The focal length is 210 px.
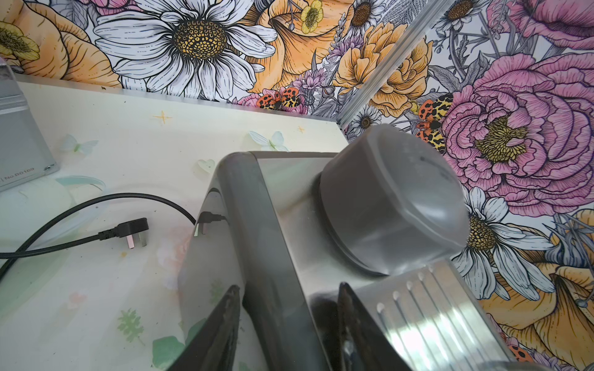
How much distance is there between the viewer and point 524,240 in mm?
482

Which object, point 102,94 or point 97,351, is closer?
point 97,351

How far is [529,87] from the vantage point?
0.463 m

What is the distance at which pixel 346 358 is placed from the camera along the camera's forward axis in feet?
0.275

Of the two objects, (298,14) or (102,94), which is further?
(298,14)

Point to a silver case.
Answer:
(19, 135)

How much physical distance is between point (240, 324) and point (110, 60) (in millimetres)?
528

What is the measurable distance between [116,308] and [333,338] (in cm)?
30.0

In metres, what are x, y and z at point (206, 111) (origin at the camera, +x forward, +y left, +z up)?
(0.516, 0.208, 0.159)

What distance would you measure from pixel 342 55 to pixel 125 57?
534mm

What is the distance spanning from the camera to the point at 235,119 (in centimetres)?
55.0

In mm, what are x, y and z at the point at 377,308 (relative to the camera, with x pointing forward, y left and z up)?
(106, -44, -61)

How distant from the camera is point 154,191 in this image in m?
0.354

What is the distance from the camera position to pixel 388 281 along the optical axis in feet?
0.387

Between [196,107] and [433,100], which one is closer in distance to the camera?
[196,107]

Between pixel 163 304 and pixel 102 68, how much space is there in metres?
0.435

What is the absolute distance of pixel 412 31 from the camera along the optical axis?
2.067 feet

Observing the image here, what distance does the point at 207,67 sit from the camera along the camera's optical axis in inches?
19.32
